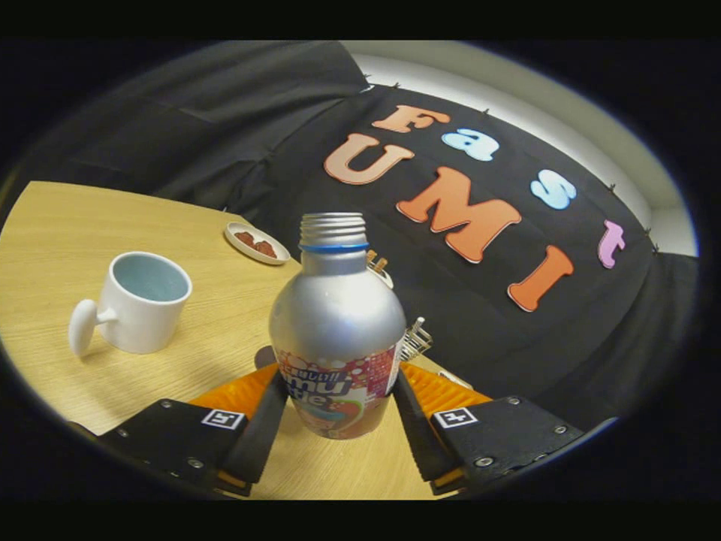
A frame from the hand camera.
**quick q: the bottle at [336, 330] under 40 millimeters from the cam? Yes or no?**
No

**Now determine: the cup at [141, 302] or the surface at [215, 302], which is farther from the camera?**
The surface at [215, 302].

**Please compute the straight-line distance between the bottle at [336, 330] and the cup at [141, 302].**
My estimate is 141 millimeters.

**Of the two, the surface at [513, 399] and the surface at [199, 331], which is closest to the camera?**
The surface at [513, 399] is nearer.

